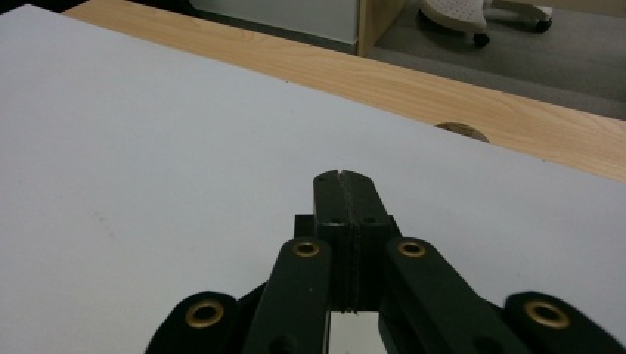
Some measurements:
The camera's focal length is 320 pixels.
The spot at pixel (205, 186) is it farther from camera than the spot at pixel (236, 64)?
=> No
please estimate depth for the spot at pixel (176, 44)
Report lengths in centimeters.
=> 37.4 centimetres
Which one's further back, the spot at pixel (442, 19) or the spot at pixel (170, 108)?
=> The spot at pixel (442, 19)
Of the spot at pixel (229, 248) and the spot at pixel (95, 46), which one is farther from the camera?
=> The spot at pixel (95, 46)
